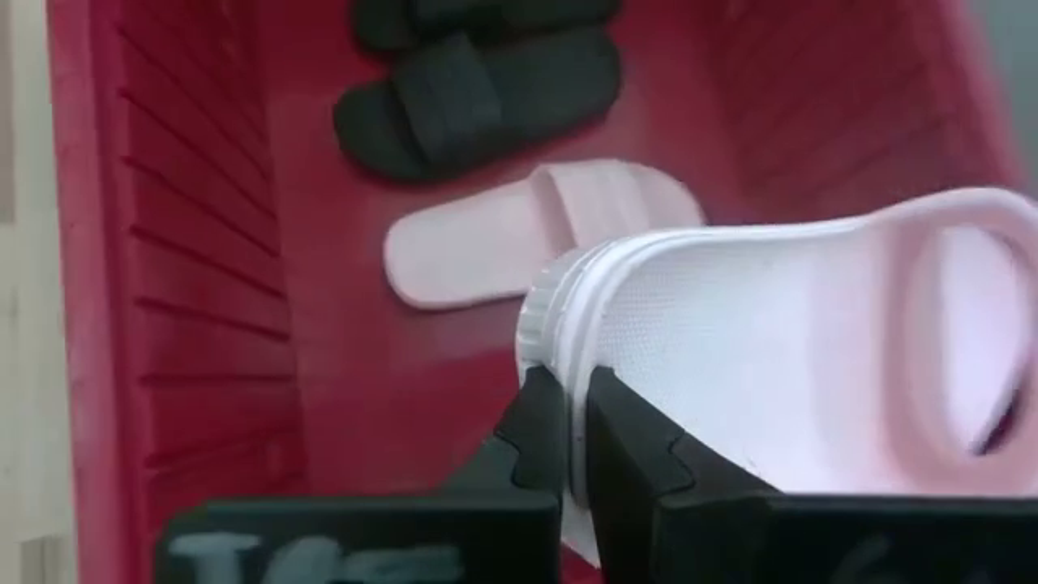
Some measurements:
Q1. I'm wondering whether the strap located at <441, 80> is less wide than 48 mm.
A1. no

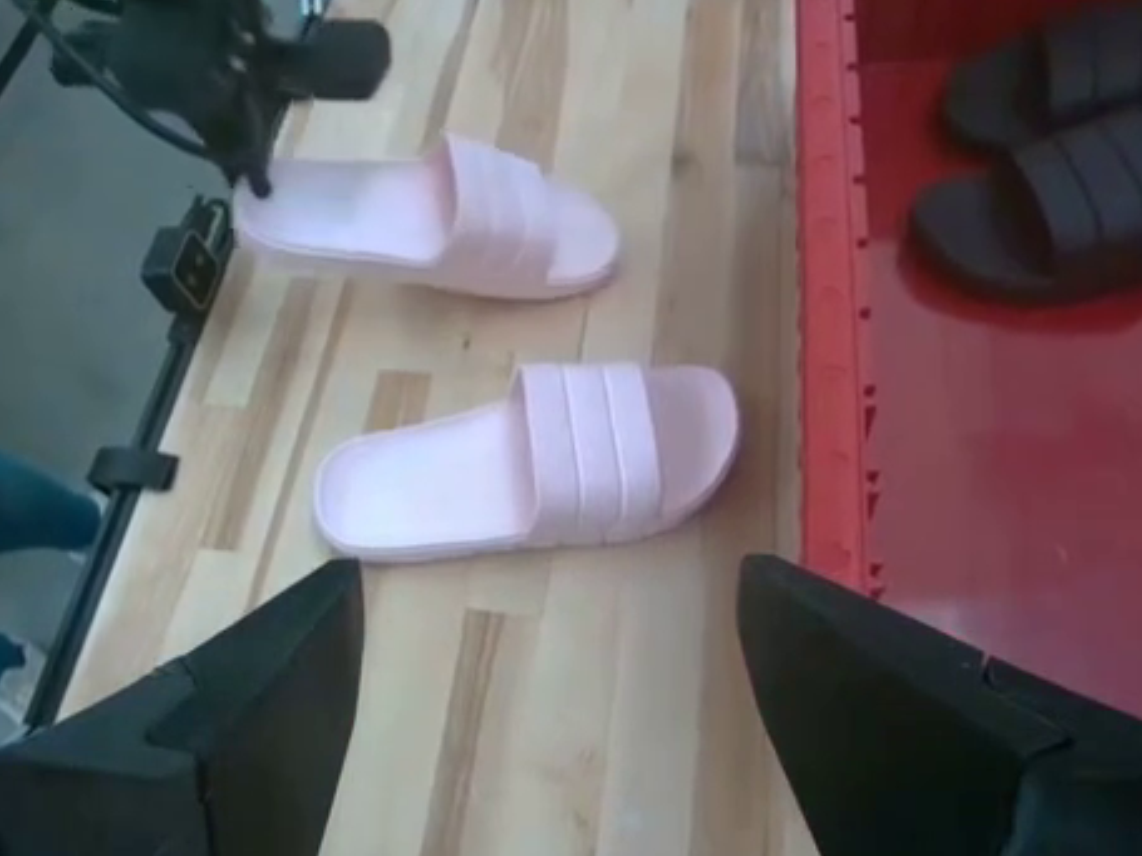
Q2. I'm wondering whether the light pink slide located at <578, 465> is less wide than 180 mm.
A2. yes

